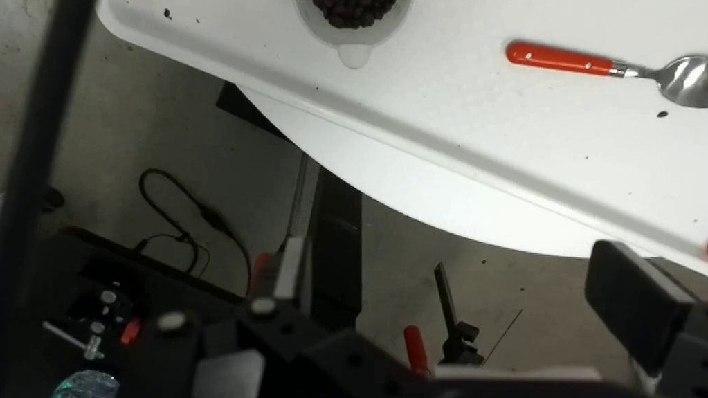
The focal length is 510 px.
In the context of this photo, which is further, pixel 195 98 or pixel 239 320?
pixel 195 98

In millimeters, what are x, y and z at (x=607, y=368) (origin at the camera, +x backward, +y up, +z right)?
(-1637, -547, 818)

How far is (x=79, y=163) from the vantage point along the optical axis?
1237mm

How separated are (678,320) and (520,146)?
1.163 feet

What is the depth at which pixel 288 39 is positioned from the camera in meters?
0.419

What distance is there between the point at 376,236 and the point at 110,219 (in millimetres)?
693

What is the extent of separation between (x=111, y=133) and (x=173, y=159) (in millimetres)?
154

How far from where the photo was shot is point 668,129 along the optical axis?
17.77 inches

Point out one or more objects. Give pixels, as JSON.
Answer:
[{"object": "clear jug", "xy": [352, 37]}]

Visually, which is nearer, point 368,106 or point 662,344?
point 662,344

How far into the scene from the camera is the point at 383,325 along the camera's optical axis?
1.502 m

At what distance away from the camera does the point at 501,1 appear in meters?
0.406

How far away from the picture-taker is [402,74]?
1.414ft

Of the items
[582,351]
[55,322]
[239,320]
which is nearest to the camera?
[239,320]

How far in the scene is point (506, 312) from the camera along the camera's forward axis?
1.522m

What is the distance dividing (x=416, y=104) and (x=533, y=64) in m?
0.100

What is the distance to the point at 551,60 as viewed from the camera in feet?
1.362

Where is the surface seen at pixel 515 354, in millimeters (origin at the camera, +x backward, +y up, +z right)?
(-1584, -484, 505)
